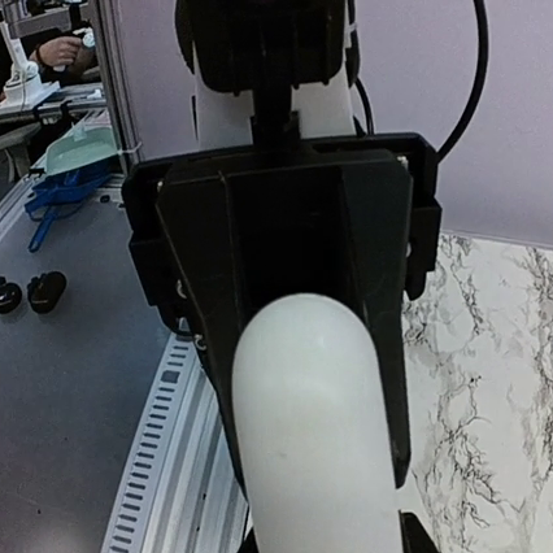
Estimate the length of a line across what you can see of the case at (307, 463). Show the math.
Real size ≈ 2.3 cm
Opposite edges: (243, 474), (390, 451)
Apparent size = √((390 - 243)² + (474 - 451)²) = 149 px
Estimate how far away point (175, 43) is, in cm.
51.4
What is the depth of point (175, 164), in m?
0.13
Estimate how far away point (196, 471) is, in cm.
39.1
